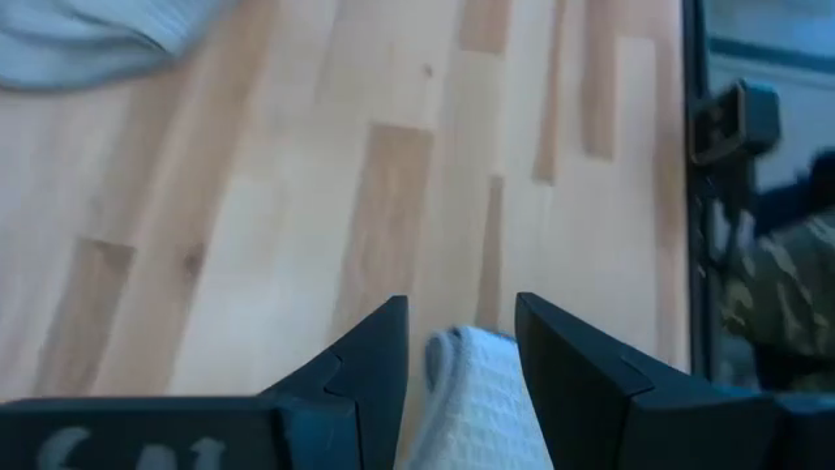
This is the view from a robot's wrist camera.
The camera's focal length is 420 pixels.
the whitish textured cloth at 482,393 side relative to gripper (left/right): right
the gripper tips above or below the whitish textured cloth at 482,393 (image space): above
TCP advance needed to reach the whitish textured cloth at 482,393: 5cm
